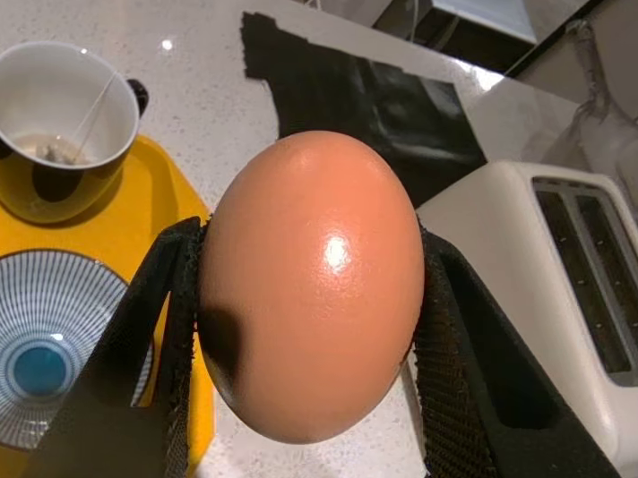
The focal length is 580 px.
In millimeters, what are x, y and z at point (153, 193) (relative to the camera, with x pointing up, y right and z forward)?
(34, -124, 419)

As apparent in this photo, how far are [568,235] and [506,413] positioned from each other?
0.323 metres

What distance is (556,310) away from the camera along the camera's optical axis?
0.356 metres

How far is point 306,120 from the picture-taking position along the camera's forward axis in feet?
1.772

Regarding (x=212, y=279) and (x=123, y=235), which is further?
(x=123, y=235)

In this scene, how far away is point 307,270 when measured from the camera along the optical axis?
0.331 feet

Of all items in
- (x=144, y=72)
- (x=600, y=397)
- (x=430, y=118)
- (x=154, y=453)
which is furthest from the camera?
(x=430, y=118)

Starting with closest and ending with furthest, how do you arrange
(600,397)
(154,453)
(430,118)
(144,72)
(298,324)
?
(154,453)
(298,324)
(600,397)
(144,72)
(430,118)

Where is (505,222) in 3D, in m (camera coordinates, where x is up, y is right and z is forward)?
(0.010, 0.119, 0.393)

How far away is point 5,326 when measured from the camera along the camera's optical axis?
29.6 cm

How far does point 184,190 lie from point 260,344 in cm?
32.5

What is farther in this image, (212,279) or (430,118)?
(430,118)

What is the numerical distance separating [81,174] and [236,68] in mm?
244

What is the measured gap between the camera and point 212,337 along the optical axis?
0.363 feet

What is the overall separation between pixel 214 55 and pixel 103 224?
206mm

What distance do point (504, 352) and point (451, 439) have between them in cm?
1.7

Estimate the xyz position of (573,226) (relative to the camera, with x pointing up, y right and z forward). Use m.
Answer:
(0.007, 0.160, 0.391)

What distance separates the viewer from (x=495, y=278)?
398 millimetres

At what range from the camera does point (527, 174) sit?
401 mm

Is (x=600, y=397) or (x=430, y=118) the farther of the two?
(x=430, y=118)

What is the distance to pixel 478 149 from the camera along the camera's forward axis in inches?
25.78

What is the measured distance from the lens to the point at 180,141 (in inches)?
17.84

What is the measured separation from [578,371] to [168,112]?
1.127 feet
